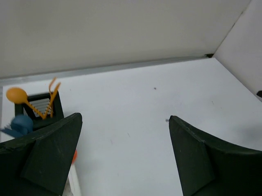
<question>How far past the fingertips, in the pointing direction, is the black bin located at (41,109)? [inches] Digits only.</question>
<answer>7</answer>
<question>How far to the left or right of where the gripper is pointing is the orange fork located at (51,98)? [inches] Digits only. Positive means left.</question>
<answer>8</answer>
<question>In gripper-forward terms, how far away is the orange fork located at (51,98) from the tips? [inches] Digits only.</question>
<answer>7</answer>
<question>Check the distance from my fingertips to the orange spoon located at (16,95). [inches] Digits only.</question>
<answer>15</answer>
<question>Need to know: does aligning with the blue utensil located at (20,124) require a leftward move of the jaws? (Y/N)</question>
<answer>Y</answer>
